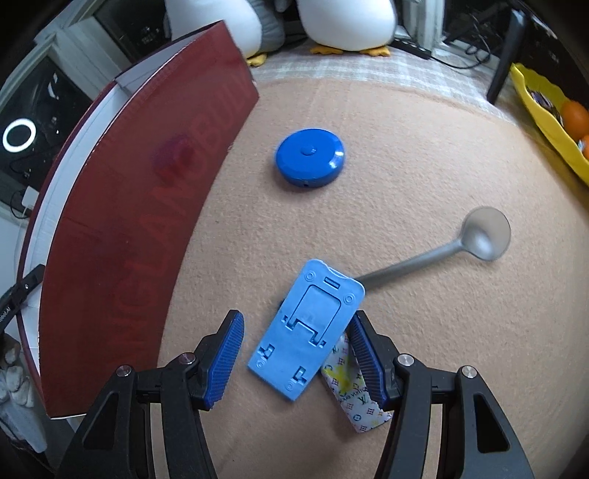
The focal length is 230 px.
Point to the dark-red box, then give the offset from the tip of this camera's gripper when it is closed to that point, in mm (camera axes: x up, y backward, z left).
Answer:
(147, 206), offset (67, 12, 93)

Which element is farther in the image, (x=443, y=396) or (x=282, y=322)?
(x=282, y=322)

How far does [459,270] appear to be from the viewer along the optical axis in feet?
0.385

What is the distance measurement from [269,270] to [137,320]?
99mm

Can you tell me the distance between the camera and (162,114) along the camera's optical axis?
0.103 metres

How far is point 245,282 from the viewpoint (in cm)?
14.6

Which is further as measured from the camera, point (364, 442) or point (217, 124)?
point (217, 124)

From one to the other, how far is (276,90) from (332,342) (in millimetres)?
244

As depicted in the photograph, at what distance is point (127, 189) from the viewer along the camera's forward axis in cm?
9.9

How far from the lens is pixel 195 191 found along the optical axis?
157 mm

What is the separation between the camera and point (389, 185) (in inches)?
5.60

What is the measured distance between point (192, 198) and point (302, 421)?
0.564 ft

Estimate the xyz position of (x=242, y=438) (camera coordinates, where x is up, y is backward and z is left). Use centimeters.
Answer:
(-12.5, -11.6, 3.6)

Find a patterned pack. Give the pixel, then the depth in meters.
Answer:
(353,398), 0.105 meters

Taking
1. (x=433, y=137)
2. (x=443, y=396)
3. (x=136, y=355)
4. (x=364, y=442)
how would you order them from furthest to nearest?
(x=433, y=137)
(x=136, y=355)
(x=364, y=442)
(x=443, y=396)

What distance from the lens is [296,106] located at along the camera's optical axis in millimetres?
183

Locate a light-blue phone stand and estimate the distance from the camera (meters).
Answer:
[306,328], 0.115 meters

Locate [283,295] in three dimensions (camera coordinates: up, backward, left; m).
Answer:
(-0.024, -0.138, 0.007)

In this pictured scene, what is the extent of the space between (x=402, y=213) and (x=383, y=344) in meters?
0.089

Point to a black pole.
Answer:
(503, 70)

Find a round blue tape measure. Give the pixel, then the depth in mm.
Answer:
(309, 158), 145 mm

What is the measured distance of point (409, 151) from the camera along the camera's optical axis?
0.146 meters
